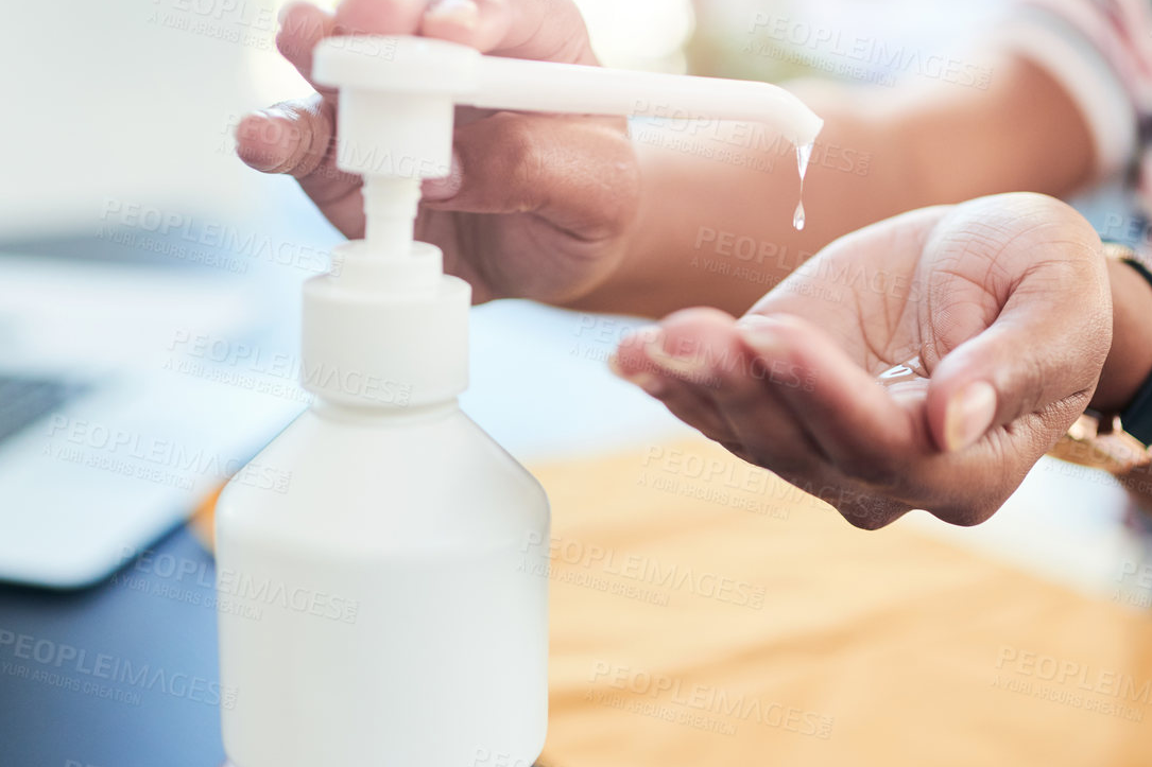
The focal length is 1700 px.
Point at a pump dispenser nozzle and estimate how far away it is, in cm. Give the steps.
Pixel: (416, 146)
Opposite edges: (304, 314), (762, 83)
Size in pixels = √((762 − 304)² + (314 − 83)²) = 513 px
True size ≈ 12.2 cm
Distance = focal length × true size ÷ size in pixels = 1700 × 12.2 ÷ 513 = 40.4 cm
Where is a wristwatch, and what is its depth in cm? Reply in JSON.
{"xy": [1146, 402], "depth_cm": 55.1}
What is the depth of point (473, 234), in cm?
63.6
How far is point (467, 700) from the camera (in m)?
0.403
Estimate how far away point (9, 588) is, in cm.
68.7
